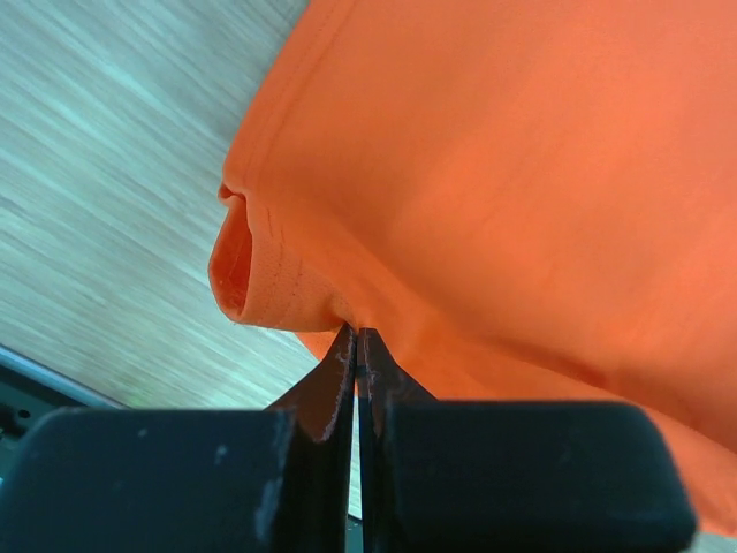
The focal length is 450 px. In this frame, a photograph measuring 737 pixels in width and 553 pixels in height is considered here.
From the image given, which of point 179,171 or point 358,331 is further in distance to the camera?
point 179,171

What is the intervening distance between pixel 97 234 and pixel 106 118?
0.059 m

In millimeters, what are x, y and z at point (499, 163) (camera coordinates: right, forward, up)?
(68, 235, 61)

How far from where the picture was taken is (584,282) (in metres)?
0.274

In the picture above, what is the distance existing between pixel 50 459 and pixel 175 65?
21.0 centimetres

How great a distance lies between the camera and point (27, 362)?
255 mm

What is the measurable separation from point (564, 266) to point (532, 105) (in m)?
0.097

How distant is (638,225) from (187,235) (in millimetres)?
254

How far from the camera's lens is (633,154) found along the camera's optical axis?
24.3 centimetres

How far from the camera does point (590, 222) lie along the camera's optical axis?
25.7 centimetres

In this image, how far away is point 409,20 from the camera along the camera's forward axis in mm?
201

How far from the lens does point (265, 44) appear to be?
200 millimetres

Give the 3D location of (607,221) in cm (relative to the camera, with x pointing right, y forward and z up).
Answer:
(13.7, 25.8, 3.3)

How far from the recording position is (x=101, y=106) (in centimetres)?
20.3

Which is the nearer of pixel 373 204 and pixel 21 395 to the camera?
pixel 373 204

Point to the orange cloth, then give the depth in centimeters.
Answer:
[518,173], 23.9 centimeters

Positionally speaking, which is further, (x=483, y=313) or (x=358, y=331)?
(x=483, y=313)

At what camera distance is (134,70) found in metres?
0.199
